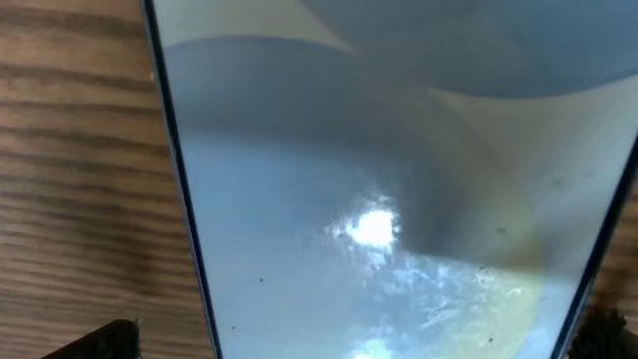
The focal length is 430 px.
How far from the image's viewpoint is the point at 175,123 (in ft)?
0.271

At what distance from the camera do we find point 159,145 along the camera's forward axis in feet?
0.283

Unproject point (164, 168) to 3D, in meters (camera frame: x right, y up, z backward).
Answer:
(-0.031, 0.002, -0.089)

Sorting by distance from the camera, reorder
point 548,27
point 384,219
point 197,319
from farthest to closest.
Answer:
point 197,319
point 384,219
point 548,27

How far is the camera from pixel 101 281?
0.353 ft

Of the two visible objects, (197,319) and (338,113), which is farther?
(197,319)

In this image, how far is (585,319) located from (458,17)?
7.1 centimetres

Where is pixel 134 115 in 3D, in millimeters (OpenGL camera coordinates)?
(-35, 12, -84)

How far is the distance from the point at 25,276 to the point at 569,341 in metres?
0.132

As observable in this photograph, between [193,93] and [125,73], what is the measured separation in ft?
0.043

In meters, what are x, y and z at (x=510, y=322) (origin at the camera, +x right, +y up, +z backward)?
(0.042, -0.032, -0.091)

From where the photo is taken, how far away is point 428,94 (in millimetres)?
72

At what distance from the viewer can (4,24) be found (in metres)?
0.080

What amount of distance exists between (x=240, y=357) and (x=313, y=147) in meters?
0.063

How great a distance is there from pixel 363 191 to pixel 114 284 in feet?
0.221

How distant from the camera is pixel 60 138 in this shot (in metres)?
0.089

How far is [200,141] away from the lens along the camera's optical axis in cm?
8.3

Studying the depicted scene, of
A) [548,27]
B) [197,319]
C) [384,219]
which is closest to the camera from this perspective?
[548,27]

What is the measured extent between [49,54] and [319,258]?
0.063 metres

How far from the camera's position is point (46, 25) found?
0.078 metres

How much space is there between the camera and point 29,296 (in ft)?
0.375

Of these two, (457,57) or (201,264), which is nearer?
(457,57)
